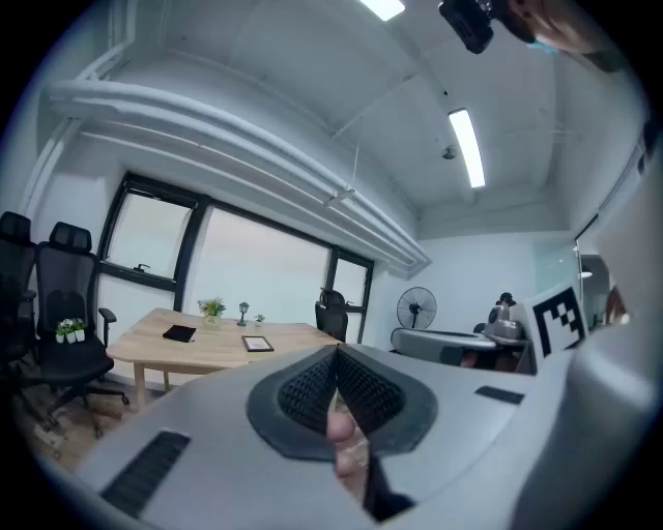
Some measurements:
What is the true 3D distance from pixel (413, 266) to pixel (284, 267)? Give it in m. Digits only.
2.60

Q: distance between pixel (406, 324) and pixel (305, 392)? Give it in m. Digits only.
2.93

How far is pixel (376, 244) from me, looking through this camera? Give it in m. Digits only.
2.37

